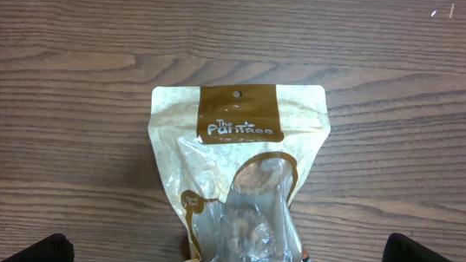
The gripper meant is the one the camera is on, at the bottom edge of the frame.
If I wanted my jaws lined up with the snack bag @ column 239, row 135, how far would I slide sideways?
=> Right: 15 mm.
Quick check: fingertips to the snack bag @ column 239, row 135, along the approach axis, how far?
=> Around 138 mm.
